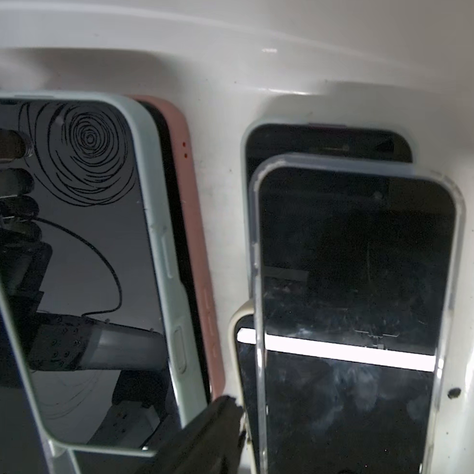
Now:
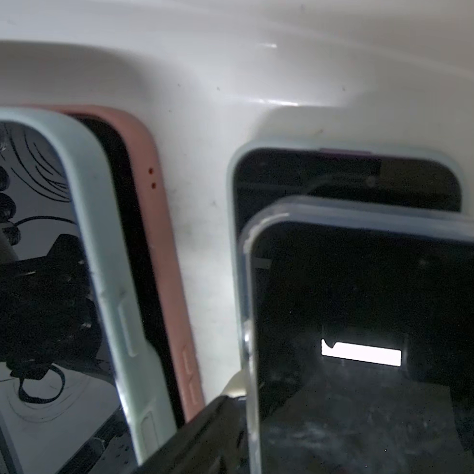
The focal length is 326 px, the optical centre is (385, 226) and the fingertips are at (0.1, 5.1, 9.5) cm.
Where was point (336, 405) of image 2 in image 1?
[319, 309]
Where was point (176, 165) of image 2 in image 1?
[202, 141]
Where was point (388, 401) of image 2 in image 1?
[357, 304]
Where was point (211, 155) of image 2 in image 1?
[229, 133]
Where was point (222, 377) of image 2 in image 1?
[234, 310]
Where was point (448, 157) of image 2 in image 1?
[401, 129]
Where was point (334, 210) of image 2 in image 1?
[318, 158]
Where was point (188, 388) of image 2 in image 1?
[206, 319]
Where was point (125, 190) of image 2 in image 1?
[167, 155]
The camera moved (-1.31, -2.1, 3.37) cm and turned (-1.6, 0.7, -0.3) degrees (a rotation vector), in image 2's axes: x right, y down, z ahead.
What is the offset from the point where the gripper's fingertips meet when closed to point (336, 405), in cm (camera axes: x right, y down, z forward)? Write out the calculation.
In image 1: (319, 309)
Lens distortion: small
With the camera's turn undone = (319, 309) rotated by (1.6, -0.7, 0.3) degrees = (315, 299)
Shift in y = 299 - 405 = -106 px
Pixels from centre = 299 - 226 = 73 px
Depth = (focal length * move down - pixels from centre * move ahead) / shift = (326 * (-2.1) - 73 * 3.37) / (-106) = (-684.6 - 246.01) / (-106) = -930.61 / (-106) = 8.8 cm
Right of the camera ≈ -1.3 cm
Down from the camera ≈ 4.5 cm
Offset = (right, down, depth) - fingertips = (-1.3, 4.5, 8.8) - (0.1, 5.1, 9.5) = (-1.4, -0.6, -0.7) cm
Between the fingers? yes
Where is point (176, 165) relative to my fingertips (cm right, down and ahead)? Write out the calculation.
In image 1: (202, 141)
Lens distortion: small
With the camera's turn undone = (202, 141) rotated by (1.6, -0.7, 0.3) degrees = (196, 130)
Shift in y = 130 - 165 = -35 px
Pixels from centre = 130 - 226 = -96 px
Depth = (focal length * move down - pixels from centre * move ahead) / shift = (326 * (-2.1) - (-96) * 3.37) / (-35) = (-684.6 - (-323.52)) / (-35) = -361.08 / (-35) = 10.3 cm
Right of the camera = (x - centre x) * depth / focal length = (176 - 385) * 10.3 / 326 = -6.6 cm
Down from the camera = (y - centre y) * depth / focal length = (165 - 226) * 10.3 / 326 = -1.9 cm
Offset = (right, down, depth) - fingertips = (-6.6, -1.9, 10.3) - (0.1, 5.1, 9.5) = (-6.7, -7.0, 0.8) cm
Between the fingers? no
